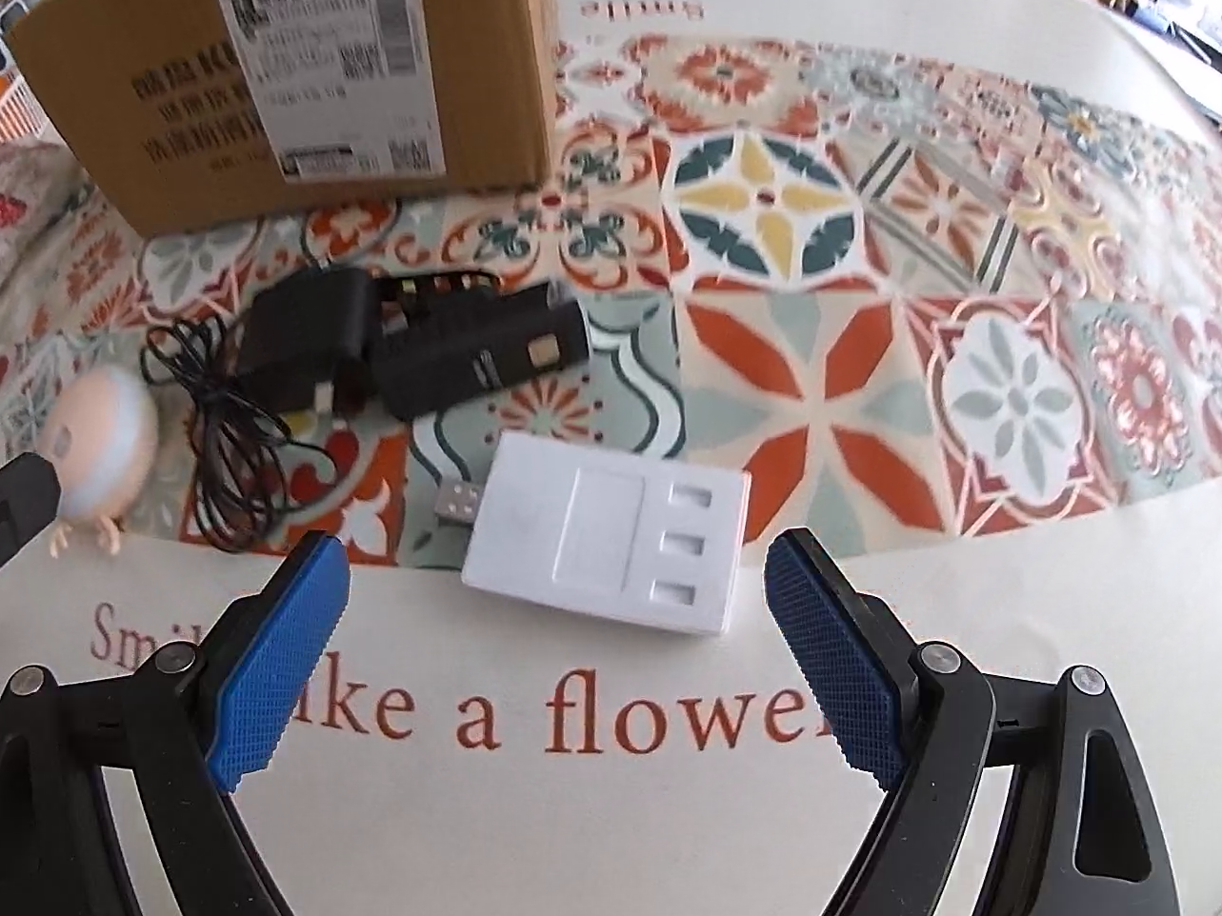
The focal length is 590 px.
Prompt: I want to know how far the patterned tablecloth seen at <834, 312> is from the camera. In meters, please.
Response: It's about 0.204 m away.

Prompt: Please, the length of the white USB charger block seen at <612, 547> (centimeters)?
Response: 7.6 cm.

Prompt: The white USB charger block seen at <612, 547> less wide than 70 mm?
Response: Yep.

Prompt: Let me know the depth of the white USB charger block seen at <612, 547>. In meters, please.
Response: 0.157 m.

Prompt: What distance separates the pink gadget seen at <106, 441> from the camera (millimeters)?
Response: Maybe 177 mm.

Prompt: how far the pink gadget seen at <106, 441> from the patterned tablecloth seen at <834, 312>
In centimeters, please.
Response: Best guess: 28.5 cm.

